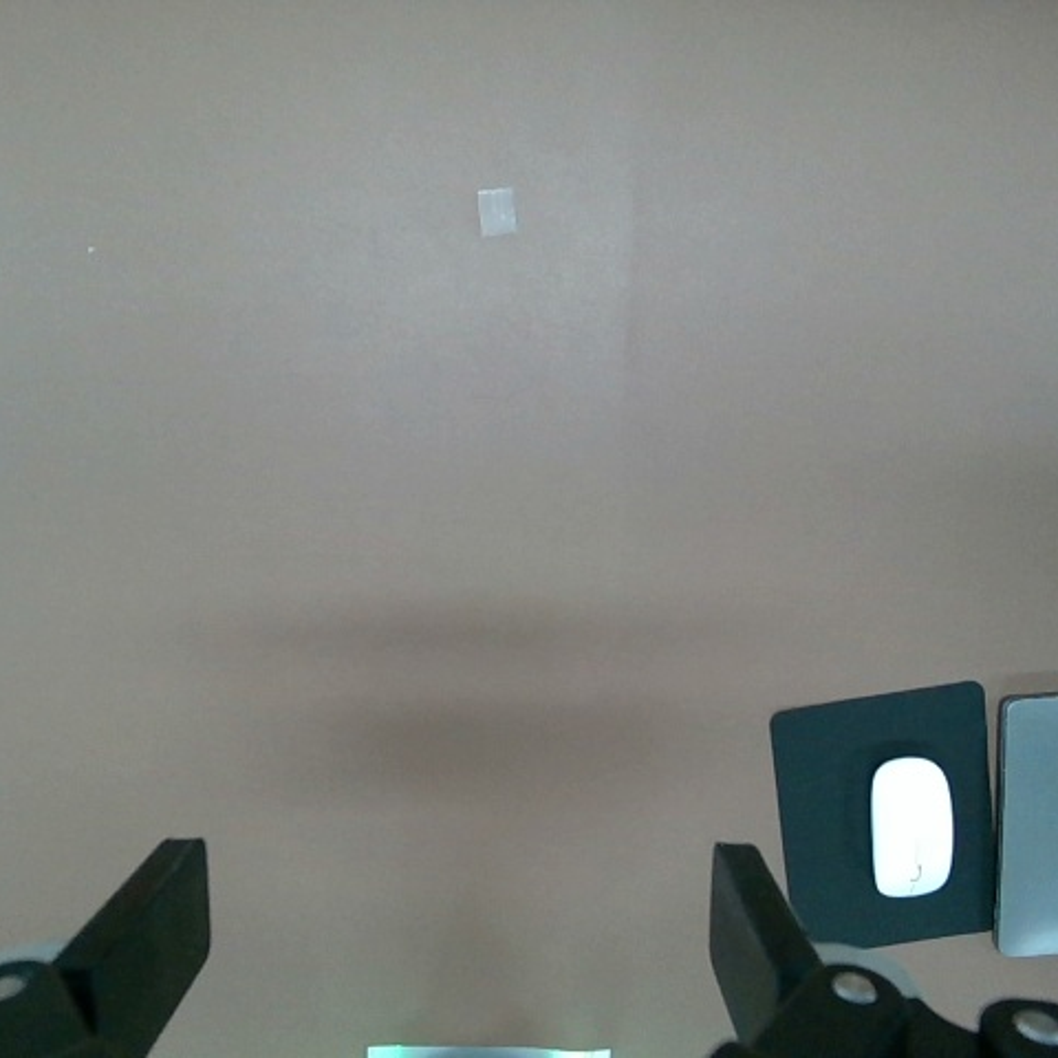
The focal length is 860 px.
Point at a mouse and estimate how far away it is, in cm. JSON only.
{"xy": [913, 814], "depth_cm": 63.1}
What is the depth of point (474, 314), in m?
0.591
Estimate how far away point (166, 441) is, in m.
0.604
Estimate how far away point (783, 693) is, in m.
0.633
